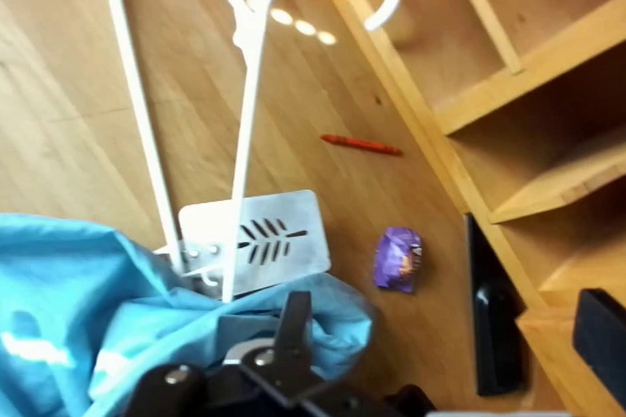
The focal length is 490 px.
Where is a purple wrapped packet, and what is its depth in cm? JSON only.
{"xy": [396, 260], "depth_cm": 47.4}
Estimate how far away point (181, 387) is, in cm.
10.3
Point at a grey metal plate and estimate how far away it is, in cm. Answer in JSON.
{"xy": [298, 214], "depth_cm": 41.4}
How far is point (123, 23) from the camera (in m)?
0.416
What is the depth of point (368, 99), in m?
0.507
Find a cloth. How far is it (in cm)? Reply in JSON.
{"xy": [144, 321], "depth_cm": 34.3}
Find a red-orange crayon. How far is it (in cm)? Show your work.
Pixel: (362, 145)
Edge pixels: (320, 137), (403, 152)
Size in pixels = √((403 - 320)² + (152 - 137)²) = 84 px
True size ≈ 9.0 cm
Distance = focal length × true size / size in pixels = 490 × 9.0 / 84 = 52.5 cm
